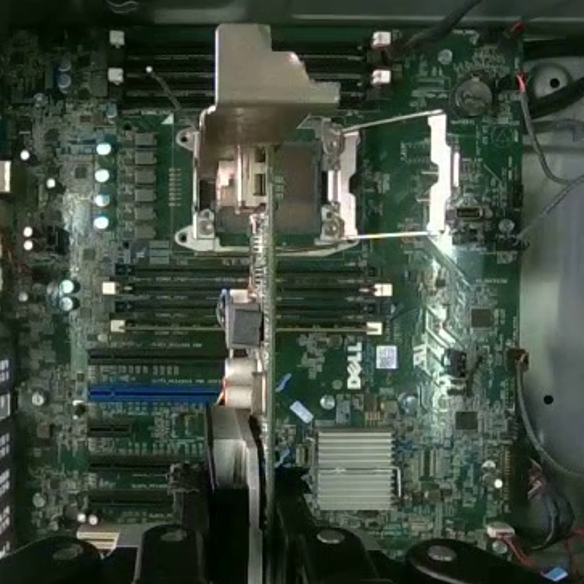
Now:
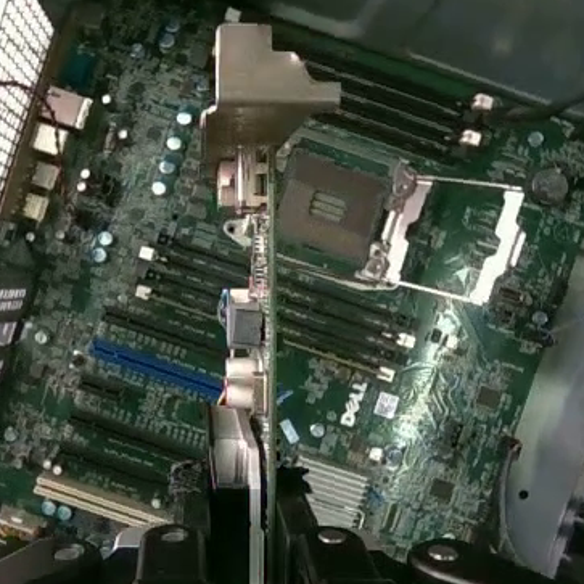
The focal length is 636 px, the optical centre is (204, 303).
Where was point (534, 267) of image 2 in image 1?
[485, 179]
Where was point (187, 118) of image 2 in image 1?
[107, 147]
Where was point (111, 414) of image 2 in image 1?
[127, 450]
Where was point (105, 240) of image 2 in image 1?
[67, 288]
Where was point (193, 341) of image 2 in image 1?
[183, 356]
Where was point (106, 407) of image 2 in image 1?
[121, 445]
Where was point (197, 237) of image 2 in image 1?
[153, 256]
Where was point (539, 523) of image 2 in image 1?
[574, 421]
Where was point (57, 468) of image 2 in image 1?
[92, 519]
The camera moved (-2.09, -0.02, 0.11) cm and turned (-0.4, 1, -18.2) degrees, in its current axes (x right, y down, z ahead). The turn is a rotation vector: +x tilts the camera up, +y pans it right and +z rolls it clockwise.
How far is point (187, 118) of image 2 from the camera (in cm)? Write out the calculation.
Same point in image 1: (107, 147)
Lens distortion: small
With the camera's turn undone = (107, 147) rotated by (0.4, -1, 18.2) degrees = (150, 118)
Disparity in x = 150 - 187 = -37 px
Pixels from centre = 150 - 204 = -54 px
Depth = (focal length * move right - pixels from centre * move ahead) / disparity = (636 * (-2.09) - (-54) * 0.11) / (-37) = (-1329.24 - (-5.94)) / (-37) = -1323.3 / (-37) = 35.8 cm
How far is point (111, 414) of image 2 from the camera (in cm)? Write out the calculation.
Same point in image 1: (127, 450)
Lens distortion: small
With the camera's turn undone = (127, 450) rotated by (0.4, -1, 18.2) degrees = (75, 413)
Disparity in x = 75 - 111 = -36 px
Pixels from centre = 75 - 204 = -129 px
Depth = (focal length * move right - pixels from centre * move ahead) / disparity = (636 * (-2.09) - (-129) * 0.11) / (-36) = (-1329.24 - (-14.19)) / (-36) = -1315.05 / (-36) = 36.5 cm
